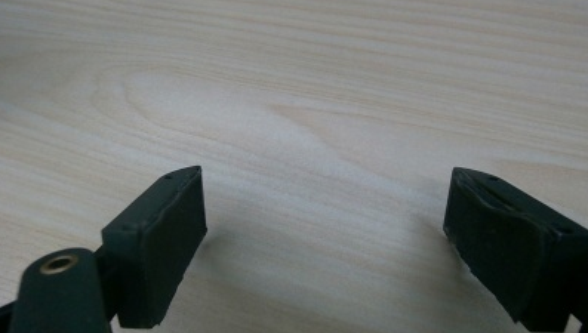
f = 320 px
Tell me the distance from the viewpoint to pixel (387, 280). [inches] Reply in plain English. Looking through the camera, pixel (387, 280) is about 4.0 inches away.
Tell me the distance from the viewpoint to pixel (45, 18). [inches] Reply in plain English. Looking through the camera, pixel (45, 18) is about 6.7 inches away.
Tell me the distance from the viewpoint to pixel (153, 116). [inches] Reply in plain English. Looking through the camera, pixel (153, 116) is about 5.3 inches away.
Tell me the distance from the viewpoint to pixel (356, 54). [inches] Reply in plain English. Looking through the camera, pixel (356, 54) is about 5.9 inches away.
